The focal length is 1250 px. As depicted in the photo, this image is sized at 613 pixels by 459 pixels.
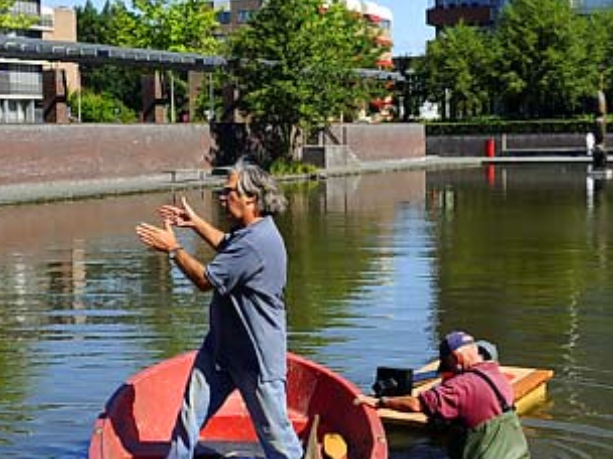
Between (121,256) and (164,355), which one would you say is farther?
(121,256)

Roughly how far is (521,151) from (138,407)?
6072 centimetres

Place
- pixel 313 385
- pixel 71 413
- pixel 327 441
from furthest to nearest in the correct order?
1. pixel 71 413
2. pixel 313 385
3. pixel 327 441

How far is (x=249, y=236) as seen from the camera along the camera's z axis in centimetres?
700

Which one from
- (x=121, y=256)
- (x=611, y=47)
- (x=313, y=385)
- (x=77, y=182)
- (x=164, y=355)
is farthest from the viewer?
(x=611, y=47)

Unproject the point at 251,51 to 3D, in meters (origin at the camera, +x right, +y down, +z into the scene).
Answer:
(-2.36, -7.64, 54.09)

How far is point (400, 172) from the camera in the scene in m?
56.6

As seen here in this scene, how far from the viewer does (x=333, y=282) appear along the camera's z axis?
18.0 metres

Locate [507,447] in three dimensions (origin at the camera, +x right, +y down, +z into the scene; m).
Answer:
(1.38, 1.51, 8.54)

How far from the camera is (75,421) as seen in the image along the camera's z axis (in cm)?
1027

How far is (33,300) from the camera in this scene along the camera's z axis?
1698cm

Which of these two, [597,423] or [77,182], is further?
[77,182]

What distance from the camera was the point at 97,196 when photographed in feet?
127

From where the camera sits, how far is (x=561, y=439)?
30.8 feet

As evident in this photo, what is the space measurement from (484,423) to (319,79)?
4600cm

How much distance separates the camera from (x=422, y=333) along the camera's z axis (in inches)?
544

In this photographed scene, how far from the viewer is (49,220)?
30467 mm

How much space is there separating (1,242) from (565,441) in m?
17.5

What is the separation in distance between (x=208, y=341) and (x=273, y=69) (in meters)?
46.9

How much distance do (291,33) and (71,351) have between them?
41304mm

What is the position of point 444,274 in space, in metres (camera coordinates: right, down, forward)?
(2.08, 0.68, 18.84)

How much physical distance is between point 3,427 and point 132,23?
52143mm

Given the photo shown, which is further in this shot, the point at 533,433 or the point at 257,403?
the point at 533,433
